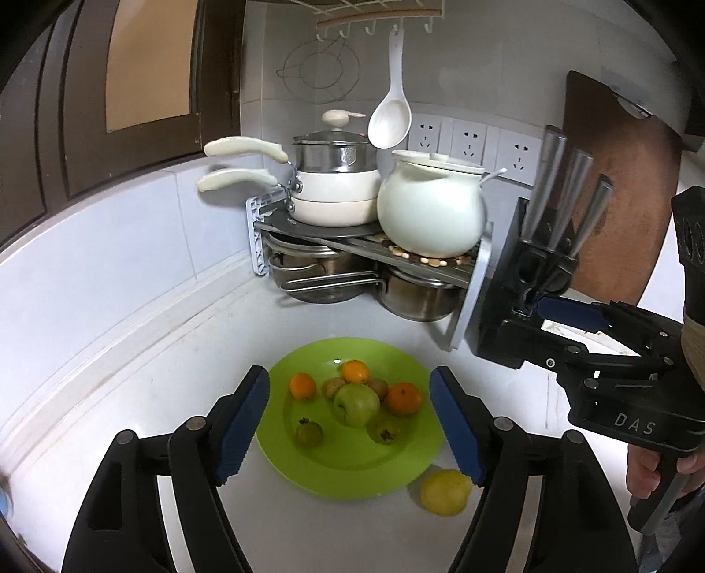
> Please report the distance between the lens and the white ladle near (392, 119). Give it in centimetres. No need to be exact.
It's roughly 35 centimetres from the lens.
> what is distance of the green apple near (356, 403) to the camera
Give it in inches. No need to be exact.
Close to 10 inches.
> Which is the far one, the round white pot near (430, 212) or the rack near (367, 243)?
The more distant is the rack.
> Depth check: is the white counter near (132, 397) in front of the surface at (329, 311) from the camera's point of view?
Yes.
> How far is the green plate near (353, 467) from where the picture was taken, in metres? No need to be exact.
Maybe 0.24 metres.
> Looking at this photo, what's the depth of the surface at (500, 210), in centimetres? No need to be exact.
It's roughly 43 centimetres from the lens.
